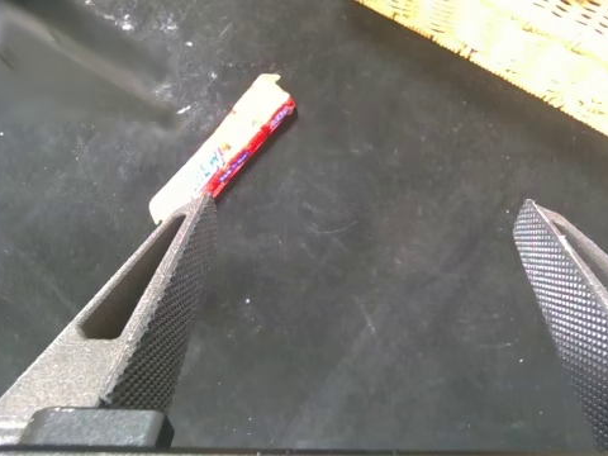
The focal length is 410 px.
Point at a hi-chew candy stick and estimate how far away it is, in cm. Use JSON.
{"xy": [266, 105], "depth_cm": 28.9}
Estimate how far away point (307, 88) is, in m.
0.304
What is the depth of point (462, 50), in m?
0.278
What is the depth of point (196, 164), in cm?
29.2
